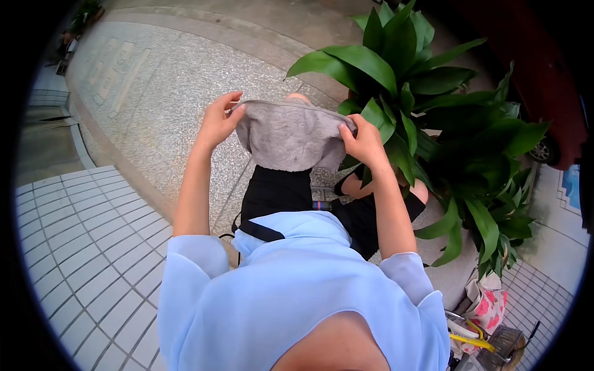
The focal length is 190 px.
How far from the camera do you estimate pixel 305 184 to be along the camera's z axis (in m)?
0.506

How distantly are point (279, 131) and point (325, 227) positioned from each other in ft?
0.767

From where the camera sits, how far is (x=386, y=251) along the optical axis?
1.128 feet

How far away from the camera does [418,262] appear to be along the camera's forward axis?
282mm

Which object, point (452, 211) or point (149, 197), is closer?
point (452, 211)

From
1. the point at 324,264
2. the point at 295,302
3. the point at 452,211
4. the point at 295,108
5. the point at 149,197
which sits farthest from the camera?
the point at 149,197

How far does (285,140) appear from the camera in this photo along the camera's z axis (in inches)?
15.22

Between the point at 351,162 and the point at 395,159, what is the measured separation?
11.0 centimetres

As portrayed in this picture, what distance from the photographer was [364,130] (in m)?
0.336

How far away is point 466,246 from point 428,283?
128.6 cm

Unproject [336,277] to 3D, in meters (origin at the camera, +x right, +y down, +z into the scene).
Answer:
(0.035, 0.107, 0.203)

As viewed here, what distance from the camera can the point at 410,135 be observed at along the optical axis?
38.0 centimetres

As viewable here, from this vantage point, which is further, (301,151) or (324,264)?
(301,151)

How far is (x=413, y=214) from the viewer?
45.4 cm

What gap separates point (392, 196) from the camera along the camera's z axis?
1.041ft

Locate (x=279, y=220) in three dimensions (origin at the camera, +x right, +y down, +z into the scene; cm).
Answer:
(-6.0, 7.8, 41.9)

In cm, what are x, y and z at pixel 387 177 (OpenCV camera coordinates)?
(14.5, -1.4, 31.6)

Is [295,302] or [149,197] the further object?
[149,197]

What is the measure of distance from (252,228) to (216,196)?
21.52 inches

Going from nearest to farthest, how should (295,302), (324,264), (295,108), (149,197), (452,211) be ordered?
1. (295,302)
2. (324,264)
3. (295,108)
4. (452,211)
5. (149,197)

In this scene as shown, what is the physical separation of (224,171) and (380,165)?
0.742 metres

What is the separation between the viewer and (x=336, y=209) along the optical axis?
0.542m

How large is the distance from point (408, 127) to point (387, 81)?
0.531 ft
